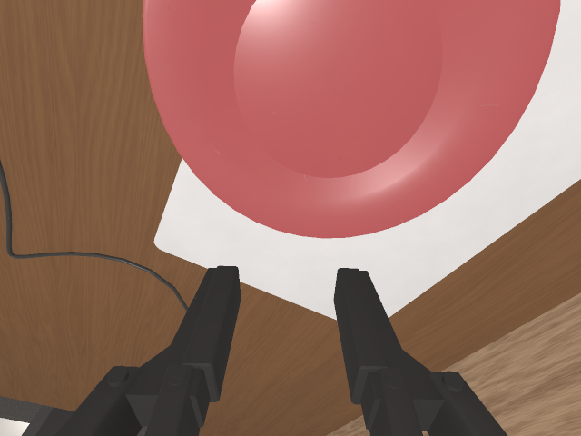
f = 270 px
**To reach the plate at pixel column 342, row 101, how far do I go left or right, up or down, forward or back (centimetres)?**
right 4.1 / up 5.4 / forward 14.7

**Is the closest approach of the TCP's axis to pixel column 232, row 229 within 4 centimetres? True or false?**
false

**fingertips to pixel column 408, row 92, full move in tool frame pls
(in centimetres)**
right 9.1 / up 6.1 / forward 14.4

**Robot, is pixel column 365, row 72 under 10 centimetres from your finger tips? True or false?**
false

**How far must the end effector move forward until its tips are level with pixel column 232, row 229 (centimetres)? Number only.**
17.2

